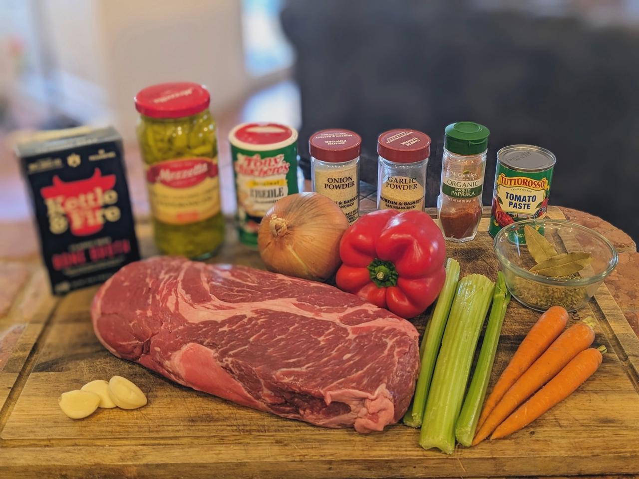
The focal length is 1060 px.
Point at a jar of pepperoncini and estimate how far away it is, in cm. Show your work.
Position in the image: (180, 168)
Edges: (169, 83), (193, 258)
Size in the image = √((193 − 169)² + (258 − 83)²) = 177 px
Actual size ≈ 16.6 cm
Distance = focal length × actual size ÷ size in the image = 1060 × 16.6 ÷ 177 = 99.4 cm
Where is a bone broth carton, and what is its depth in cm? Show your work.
Position in the image: (80, 205)
Edges: (68, 129), (91, 284)
Size in the image = √((91 − 68)² + (284 − 129)²) = 157 px
Actual size ≈ 14.8 cm
Distance = focal length × actual size ÷ size in the image = 1060 × 14.8 ÷ 157 = 99.9 cm
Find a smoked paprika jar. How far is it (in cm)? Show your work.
Position in the image: (463, 180)
Edges: (456, 241), (468, 121)
Size in the image = √((468 − 456)² + (241 − 121)²) = 121 px
Actual size ≈ 11.0 cm
Distance = focal length × actual size ÷ size in the image = 1060 × 11.0 ÷ 121 = 96.4 cm
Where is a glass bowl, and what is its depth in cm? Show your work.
Position in the image: (549, 285)
Edges: (497, 259), (613, 267)
Size in the image = √((613 − 497)² + (267 − 259)²) = 116 px
Actual size ≈ 10.4 cm
Distance = focal length × actual size ÷ size in the image = 1060 × 10.4 ÷ 116 = 95.0 cm
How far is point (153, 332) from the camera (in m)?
0.89
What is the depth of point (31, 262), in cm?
111.5
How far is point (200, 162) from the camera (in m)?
0.99
